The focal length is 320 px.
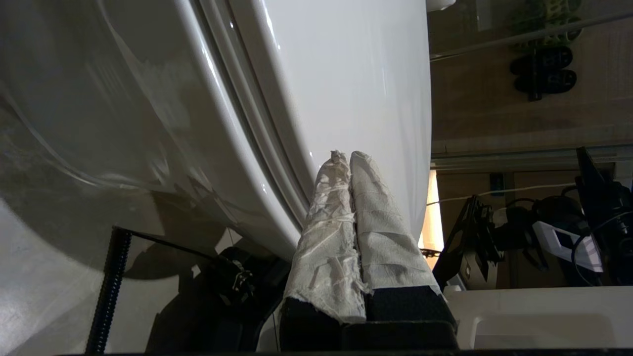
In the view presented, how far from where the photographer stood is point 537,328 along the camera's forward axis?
1.262 ft

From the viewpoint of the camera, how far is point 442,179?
4.382 ft

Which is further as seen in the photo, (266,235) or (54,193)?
(54,193)

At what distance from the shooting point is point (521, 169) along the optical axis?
3.805 feet

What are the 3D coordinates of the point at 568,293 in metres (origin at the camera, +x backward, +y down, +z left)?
(-0.391, 0.132, -0.304)

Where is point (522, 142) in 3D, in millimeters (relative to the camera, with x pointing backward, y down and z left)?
(-1125, -150, -714)

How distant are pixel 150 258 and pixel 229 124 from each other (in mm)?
483

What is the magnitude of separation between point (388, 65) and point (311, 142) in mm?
162

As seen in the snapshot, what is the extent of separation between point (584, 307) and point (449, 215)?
1011mm

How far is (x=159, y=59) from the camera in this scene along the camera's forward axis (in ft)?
0.655

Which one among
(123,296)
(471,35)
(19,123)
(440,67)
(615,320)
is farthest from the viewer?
(440,67)

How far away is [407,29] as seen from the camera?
371 mm

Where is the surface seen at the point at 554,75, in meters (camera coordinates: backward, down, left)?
(-1.353, -0.465, -0.993)

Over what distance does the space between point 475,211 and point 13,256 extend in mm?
775

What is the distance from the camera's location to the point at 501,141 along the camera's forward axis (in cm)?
116.5

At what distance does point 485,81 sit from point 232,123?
1602mm

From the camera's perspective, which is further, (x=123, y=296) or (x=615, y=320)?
(x=123, y=296)

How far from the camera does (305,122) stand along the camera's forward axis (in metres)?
0.194

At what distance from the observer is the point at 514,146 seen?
3.725 feet

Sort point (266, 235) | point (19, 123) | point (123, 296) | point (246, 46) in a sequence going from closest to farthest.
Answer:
point (246, 46), point (266, 235), point (19, 123), point (123, 296)

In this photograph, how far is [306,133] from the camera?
0.195 meters

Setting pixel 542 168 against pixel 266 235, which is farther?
pixel 542 168

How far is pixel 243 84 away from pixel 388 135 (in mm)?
174
